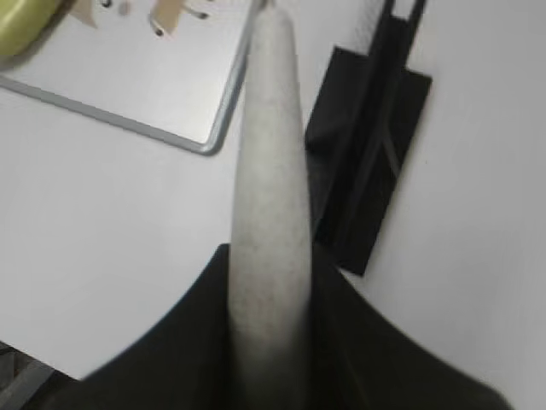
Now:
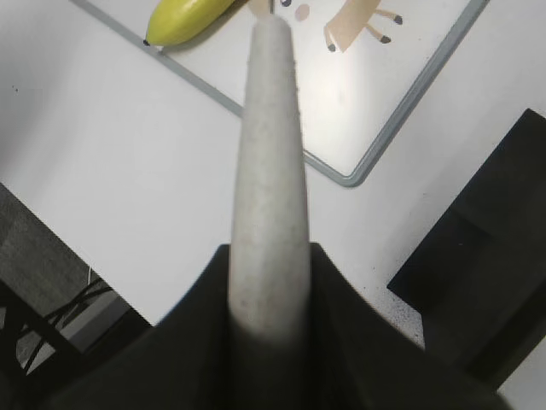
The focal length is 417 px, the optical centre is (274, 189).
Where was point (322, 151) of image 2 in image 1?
[174, 125]
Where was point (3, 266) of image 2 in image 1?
out of view
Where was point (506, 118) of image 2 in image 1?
[319, 57]
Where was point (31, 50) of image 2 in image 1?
out of view
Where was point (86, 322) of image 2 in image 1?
out of view
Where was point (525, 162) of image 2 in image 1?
[343, 87]
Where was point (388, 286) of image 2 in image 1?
hidden
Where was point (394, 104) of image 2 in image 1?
[226, 67]
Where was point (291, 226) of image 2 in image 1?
moved
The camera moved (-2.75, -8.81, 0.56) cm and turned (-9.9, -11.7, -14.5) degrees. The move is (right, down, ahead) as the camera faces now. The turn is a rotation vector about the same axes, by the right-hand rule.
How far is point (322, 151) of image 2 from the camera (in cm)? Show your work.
In image 1: (174, 125)
Lens distortion: small
Without the rotation = (174, 125) rotated by (9.9, 11.7, 14.5) degrees = (286, 38)
Parallax in y = 38 - 151 = -113 px
Pixels from centre = 38 - 189 = -151 px
Depth = (focal length · move down - pixels from centre · move ahead) / parallax = (417 · (-8.81) - (-151) · 0.56) / (-113) = (-3673.77 - (-84.56)) / (-113) = -3589.21 / (-113) = 31.8 cm
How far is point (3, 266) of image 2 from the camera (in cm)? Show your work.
In image 1: out of view, so can't triangulate
Depth ≈ 126.4 cm
